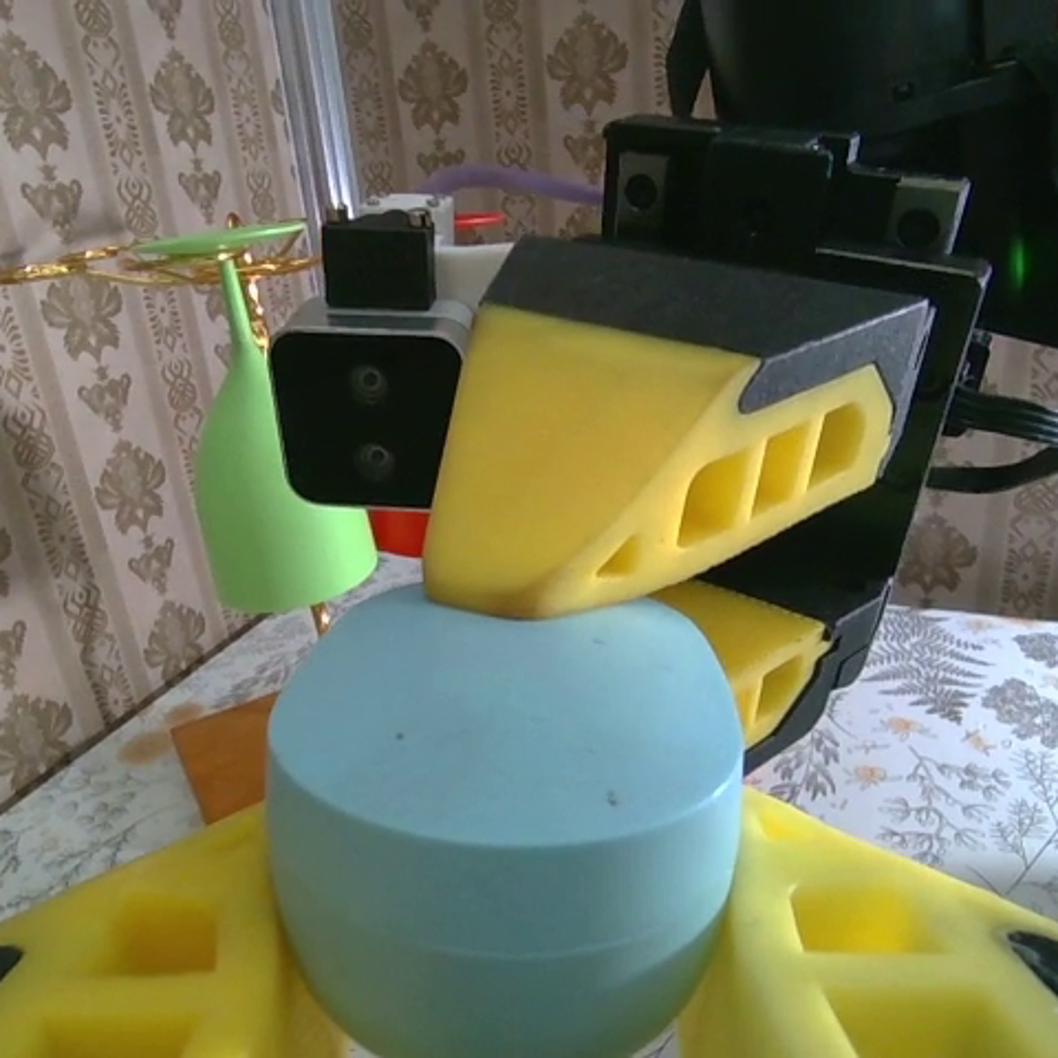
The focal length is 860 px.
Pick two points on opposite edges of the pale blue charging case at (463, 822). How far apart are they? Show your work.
Real size ≈ 3.7 cm
Endpoints: (267, 822), (739, 822)
Apparent size = 739 − 267 = 472 px
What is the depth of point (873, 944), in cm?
6.9
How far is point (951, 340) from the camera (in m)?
0.12
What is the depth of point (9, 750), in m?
0.57
